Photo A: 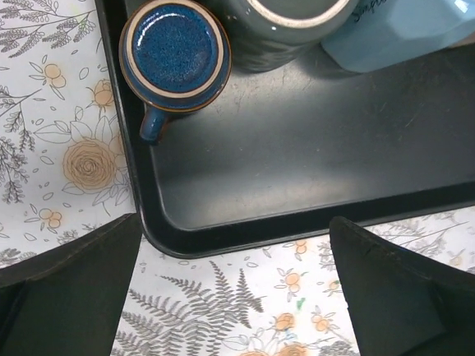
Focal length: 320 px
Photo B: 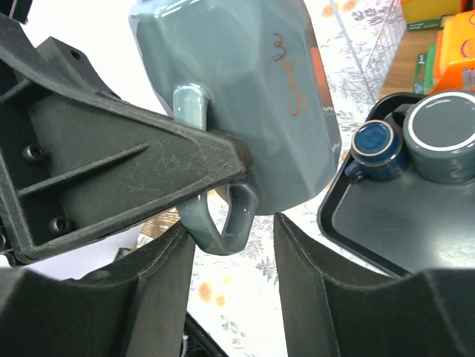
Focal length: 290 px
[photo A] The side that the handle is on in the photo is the left.
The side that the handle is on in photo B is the right.
